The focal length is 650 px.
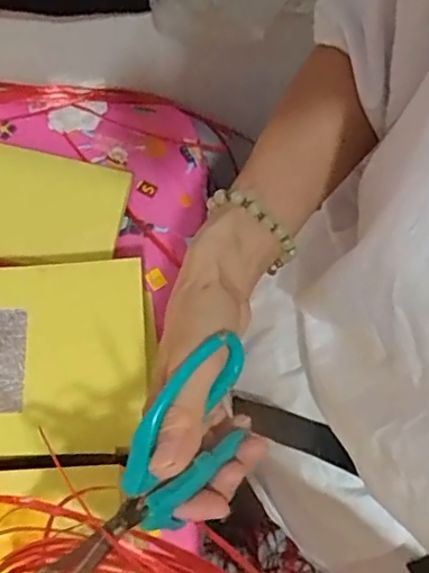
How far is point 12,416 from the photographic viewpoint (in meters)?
0.520

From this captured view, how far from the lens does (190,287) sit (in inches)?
12.99

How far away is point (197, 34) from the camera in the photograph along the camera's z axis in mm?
635

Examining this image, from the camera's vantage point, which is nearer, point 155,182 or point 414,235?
point 414,235

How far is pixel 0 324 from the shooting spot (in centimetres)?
54.6

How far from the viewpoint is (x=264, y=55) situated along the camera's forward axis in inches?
25.44

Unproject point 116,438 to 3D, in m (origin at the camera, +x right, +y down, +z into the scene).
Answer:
(-0.080, 0.124, 0.520)

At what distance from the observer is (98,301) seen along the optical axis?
0.555 meters

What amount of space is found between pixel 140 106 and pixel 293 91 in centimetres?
35.3

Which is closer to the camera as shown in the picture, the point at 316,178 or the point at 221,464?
the point at 221,464

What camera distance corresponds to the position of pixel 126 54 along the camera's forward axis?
688mm

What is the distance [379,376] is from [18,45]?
1.688 feet

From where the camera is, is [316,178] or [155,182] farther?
[155,182]

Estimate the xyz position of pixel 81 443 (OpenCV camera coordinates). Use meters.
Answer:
(-0.107, 0.126, 0.514)

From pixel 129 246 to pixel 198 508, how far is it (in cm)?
39.7

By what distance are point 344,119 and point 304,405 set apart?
191mm

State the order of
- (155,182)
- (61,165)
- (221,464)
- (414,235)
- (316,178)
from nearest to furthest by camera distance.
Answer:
1. (414,235)
2. (221,464)
3. (316,178)
4. (61,165)
5. (155,182)

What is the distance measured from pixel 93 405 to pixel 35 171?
9.94 inches

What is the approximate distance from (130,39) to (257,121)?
17.1cm

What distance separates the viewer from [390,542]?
0.428 metres

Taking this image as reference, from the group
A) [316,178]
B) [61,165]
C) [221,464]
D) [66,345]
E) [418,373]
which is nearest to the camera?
[418,373]

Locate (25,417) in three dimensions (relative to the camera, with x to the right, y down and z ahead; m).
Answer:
(-0.155, 0.107, 0.520)

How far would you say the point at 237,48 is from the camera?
0.641m
